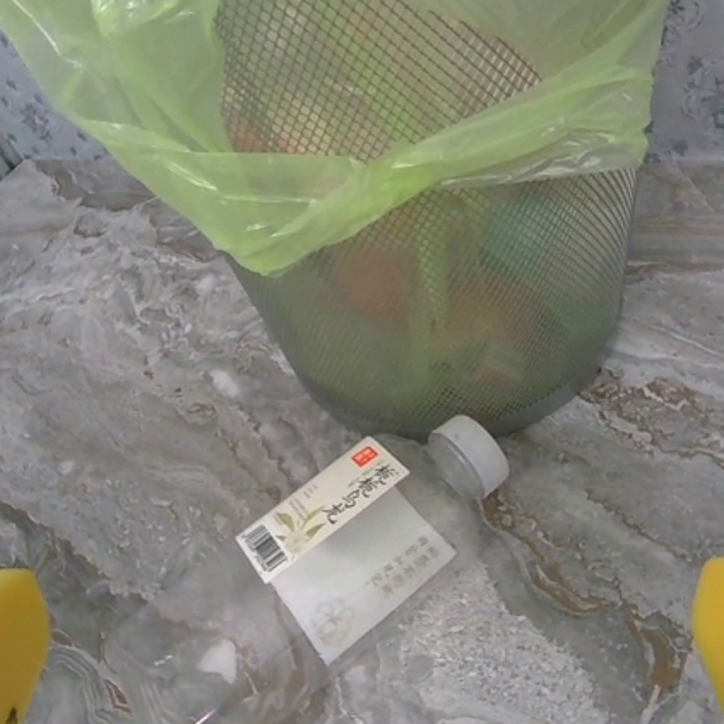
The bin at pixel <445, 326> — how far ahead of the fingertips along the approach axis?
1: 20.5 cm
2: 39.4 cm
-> 1
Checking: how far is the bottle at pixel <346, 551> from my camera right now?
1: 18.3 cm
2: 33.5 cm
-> 2
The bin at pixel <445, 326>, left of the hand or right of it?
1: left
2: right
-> 2
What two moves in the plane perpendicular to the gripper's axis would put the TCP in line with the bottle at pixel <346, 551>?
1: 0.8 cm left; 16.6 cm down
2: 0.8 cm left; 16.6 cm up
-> 1
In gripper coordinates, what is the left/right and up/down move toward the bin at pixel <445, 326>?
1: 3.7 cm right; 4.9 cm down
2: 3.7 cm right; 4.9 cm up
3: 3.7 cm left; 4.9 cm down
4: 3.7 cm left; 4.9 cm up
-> 1
